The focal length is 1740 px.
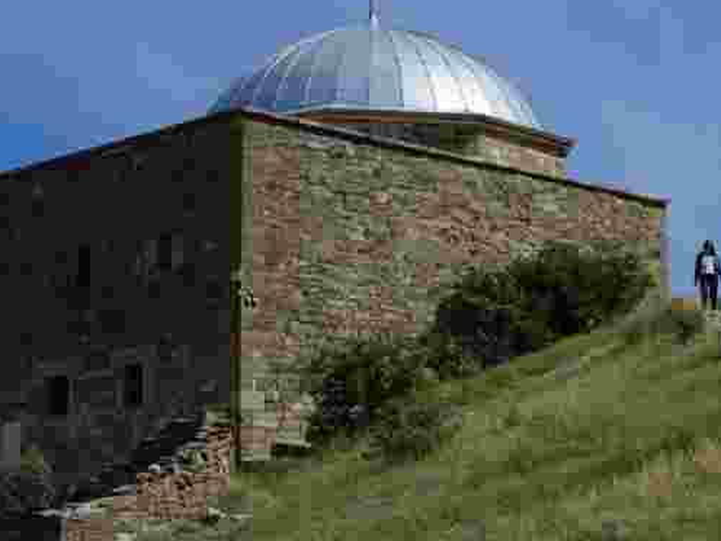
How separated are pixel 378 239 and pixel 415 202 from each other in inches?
37.1

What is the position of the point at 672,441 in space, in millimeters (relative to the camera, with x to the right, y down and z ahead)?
(3185, 1745, 17799)

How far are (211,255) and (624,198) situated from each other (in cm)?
850

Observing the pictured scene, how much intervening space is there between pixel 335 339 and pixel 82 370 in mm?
3818

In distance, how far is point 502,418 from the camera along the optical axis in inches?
840

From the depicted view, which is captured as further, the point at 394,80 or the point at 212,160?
the point at 394,80

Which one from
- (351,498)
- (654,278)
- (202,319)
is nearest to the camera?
(351,498)

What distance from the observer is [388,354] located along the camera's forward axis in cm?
2442

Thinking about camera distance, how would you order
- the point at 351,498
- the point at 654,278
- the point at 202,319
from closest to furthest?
the point at 351,498
the point at 202,319
the point at 654,278

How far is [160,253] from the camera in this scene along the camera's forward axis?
25.0m

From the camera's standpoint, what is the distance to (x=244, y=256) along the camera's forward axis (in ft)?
78.4

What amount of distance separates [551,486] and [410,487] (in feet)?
7.40

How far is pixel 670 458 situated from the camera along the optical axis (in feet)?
56.3

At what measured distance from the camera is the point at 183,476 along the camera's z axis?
21.6m

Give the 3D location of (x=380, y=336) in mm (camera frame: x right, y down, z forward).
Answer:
(284, 954, 25249)

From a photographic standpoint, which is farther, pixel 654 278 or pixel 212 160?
pixel 654 278

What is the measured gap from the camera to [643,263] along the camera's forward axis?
29219 mm

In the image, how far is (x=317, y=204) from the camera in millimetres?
24983

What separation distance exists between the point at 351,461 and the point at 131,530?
9.43ft

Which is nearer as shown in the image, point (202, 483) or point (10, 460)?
point (202, 483)

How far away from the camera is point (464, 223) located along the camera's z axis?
88.0ft

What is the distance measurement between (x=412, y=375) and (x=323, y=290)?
1773mm

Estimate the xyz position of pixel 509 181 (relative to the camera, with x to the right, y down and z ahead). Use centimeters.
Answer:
(238, -143, 2777)
